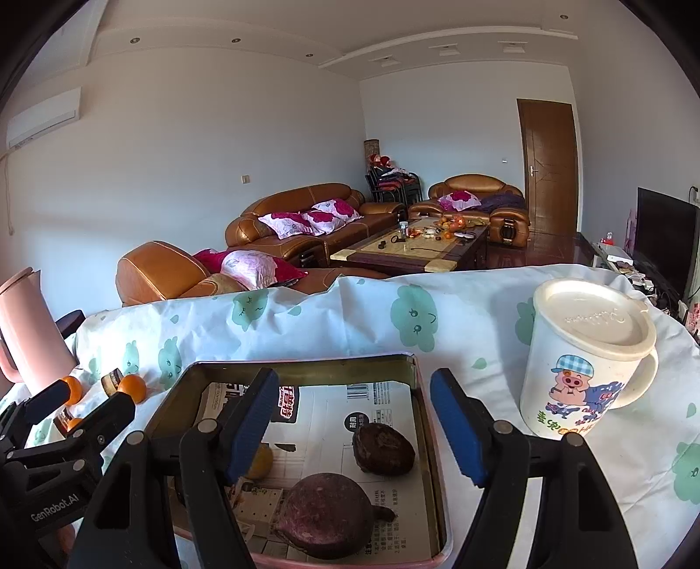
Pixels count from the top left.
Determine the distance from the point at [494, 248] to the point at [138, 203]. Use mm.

Somewhere around 3675 millimetres.

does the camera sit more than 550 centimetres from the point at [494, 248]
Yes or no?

No

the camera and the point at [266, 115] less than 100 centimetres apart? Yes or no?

No

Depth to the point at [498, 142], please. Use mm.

3036 millimetres or so.

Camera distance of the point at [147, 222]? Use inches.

Roughly 69.0 inches.

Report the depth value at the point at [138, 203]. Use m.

I'd estimate 1.642 metres.

